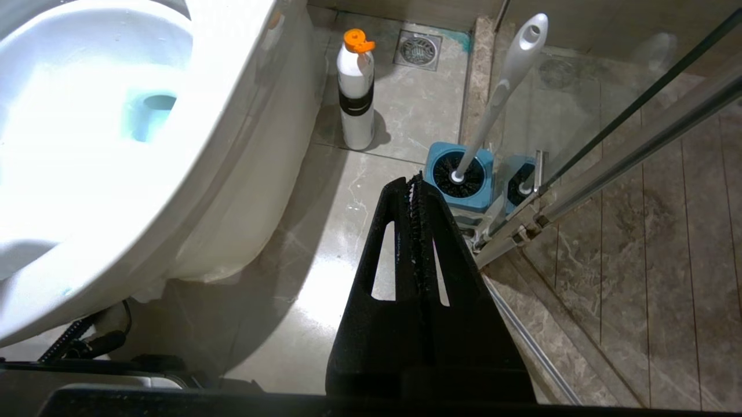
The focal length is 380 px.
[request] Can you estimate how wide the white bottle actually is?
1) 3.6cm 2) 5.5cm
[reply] 2)
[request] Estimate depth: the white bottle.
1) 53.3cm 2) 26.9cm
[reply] 1)
